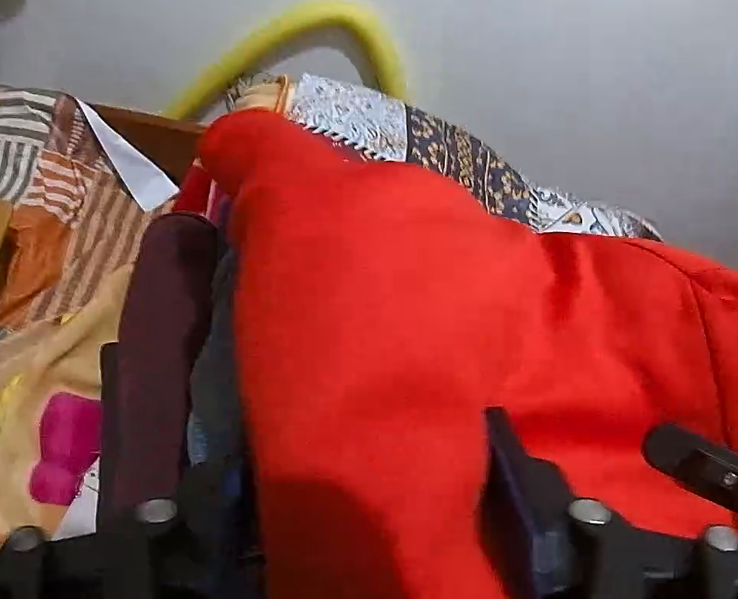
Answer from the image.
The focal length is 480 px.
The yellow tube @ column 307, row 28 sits one hundred four centimetres from the camera.
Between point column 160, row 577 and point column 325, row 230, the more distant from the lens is point column 325, row 230.
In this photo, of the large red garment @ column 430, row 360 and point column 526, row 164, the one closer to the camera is the large red garment @ column 430, row 360.
